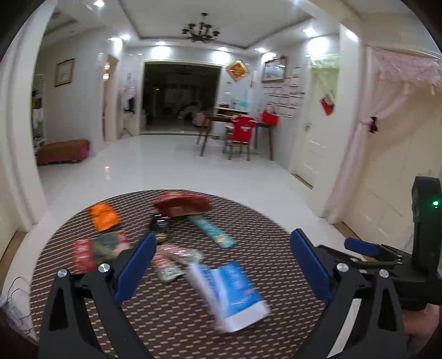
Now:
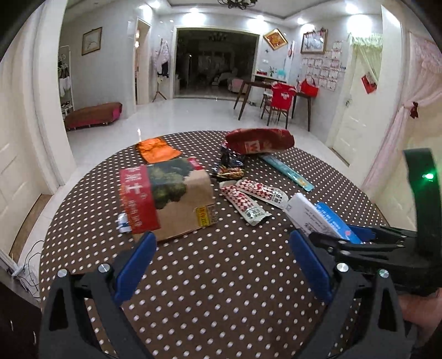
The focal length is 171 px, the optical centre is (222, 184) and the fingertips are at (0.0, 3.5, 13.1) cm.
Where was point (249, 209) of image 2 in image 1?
[165, 269]
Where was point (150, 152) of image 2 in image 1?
[99, 217]
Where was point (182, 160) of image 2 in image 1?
[112, 236]
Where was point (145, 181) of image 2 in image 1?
[89, 252]
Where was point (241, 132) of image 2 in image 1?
[165, 201]
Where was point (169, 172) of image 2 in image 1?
[103, 246]
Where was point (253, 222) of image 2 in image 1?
[167, 280]
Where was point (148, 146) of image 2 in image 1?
[97, 212]
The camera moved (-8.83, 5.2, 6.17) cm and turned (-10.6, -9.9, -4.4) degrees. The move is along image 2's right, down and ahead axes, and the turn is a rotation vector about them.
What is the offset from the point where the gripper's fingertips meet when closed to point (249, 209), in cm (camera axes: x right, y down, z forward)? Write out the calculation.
Match in image 1: (165, 269)
Lens distortion: too large to triangulate
Depth by eye ≈ 20.1 cm
Right of the camera = (x − centre x) × depth / focal length = (249 − 222) × 20.1 / 171 = 3.2 cm
Down from the camera = (y − centre y) × depth / focal length = (209 − 184) × 20.1 / 171 = 2.9 cm
From the fingertips = (right, down, depth) − fingertips = (3.2, 2.9, 20.1) − (0.0, 3.5, 13.1) = (3.2, -0.6, 7.0) cm
Between the fingers? no
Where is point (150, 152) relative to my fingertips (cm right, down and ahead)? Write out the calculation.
Match in image 1: (99, 217)
Lens distortion: too large to triangulate
Depth by eye ≈ 28.9 cm
Right of the camera ≈ -13.3 cm
Down from the camera ≈ -6.0 cm
From the fingertips = (right, down, depth) − fingertips = (-13.3, -6.0, 28.9) − (0.0, 3.5, 13.1) = (-13.3, -9.5, 15.8) cm
Between the fingers? no
